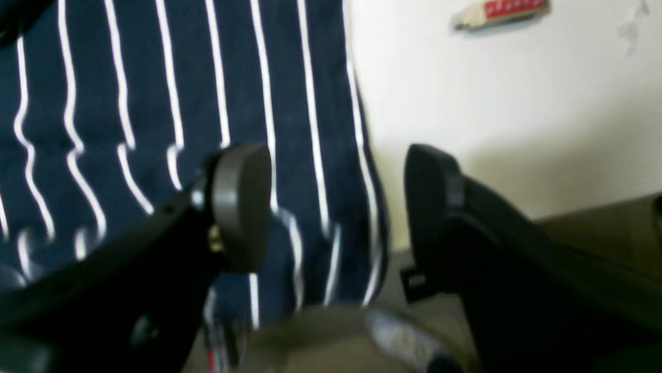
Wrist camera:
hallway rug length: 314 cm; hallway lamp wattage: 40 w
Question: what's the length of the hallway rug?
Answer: the hallway rug is 314 cm long.

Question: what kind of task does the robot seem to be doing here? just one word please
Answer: folding

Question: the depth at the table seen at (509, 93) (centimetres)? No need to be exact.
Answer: 20 centimetres

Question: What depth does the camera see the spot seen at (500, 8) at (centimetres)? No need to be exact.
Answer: 18 centimetres

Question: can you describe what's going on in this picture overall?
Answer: a dark navy cloth with thin white stripes is spread over a pale surface, with its lower part hanging past the edge. two dark, blurry gripper fingers reach in from the bottom, and a small red and silver object sits near the top right. the area below the surface is dim and out of focus.

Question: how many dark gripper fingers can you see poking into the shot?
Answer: there are two gripper fingers in view.

